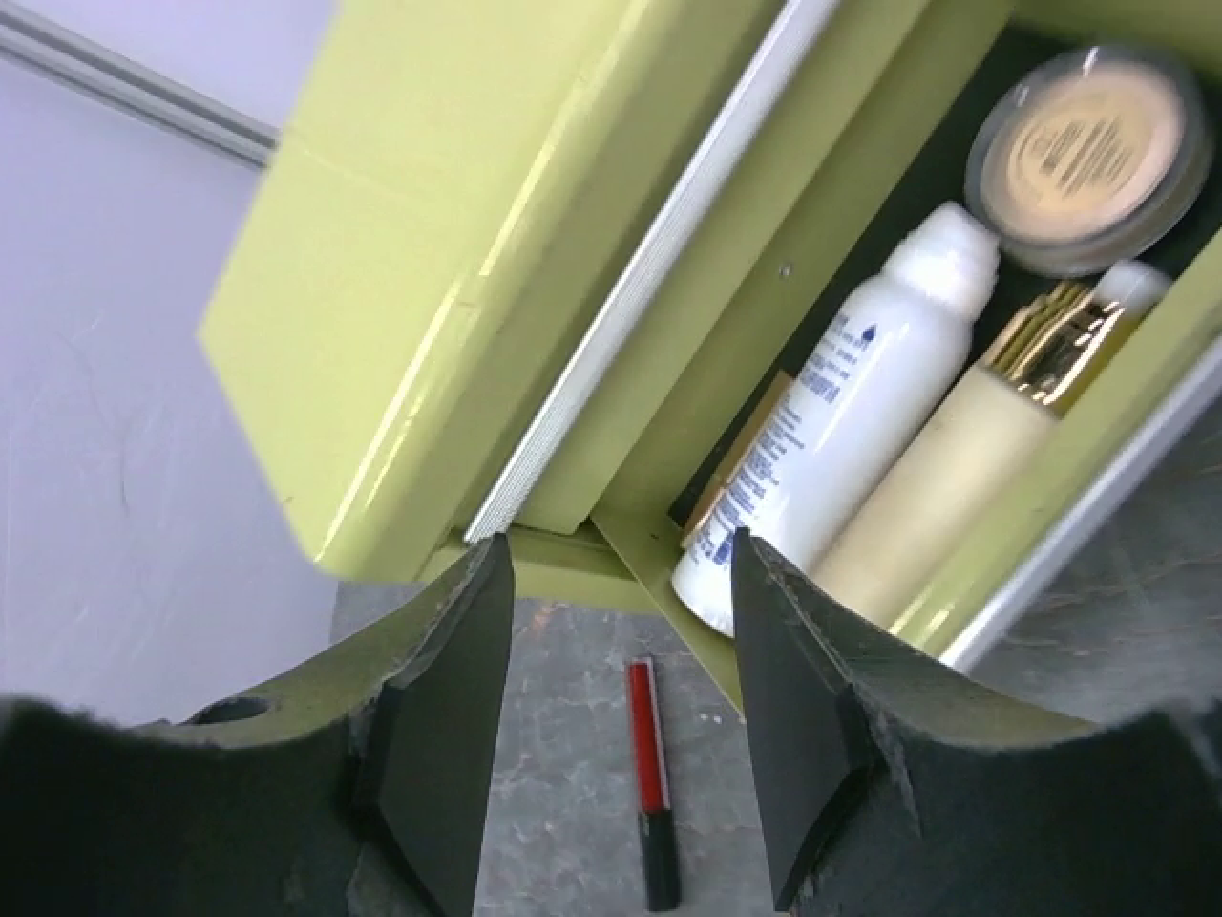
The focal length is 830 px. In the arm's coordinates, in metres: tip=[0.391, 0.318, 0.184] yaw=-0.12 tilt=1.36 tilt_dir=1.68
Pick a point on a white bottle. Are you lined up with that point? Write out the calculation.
White bottle: pixel (884, 363)
Going straight down, the gripper lands at: (1025, 650)
Gap right in the image ≈ -0.004 m
Gap up in the image ≈ 0.081 m
Image right, in the arm's axes = (cos(yaw), sin(yaw)) = (cos(-0.12), sin(-0.12)) = (0.993, -0.120)
Image up, in the arm's axes = (-sin(yaw), cos(yaw)) = (0.120, 0.993)
Move = gap right × image right + gap up × image up = -0.004 × (0.993, -0.120) + 0.081 × (0.120, 0.993) = (0.006, 0.081) m
New position = tip + move = (0.391, 0.318) + (0.006, 0.081) = (0.397, 0.399) m
Length of the move = √(0.006² + 0.081²) = 0.081 m
Lined up (within 0.02 m)? 0.081 ≥ 0.02, so no
